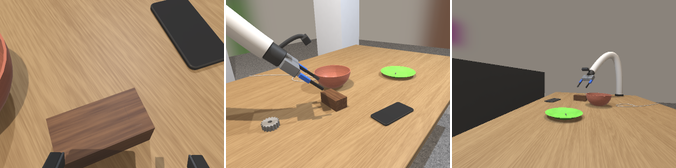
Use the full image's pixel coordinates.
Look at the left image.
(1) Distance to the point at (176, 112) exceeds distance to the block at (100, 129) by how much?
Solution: 5.6 centimetres
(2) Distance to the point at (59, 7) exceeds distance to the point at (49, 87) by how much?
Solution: 8.8 centimetres
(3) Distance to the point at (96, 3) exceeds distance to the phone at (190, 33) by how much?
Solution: 5.6 centimetres
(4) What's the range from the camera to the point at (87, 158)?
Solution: 21.8 centimetres
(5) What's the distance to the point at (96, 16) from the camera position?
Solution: 37.7 centimetres
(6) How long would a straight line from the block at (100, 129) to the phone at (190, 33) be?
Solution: 22.7 centimetres
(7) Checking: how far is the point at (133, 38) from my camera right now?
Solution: 34.7 centimetres
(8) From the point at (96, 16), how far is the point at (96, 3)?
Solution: 3.5 centimetres
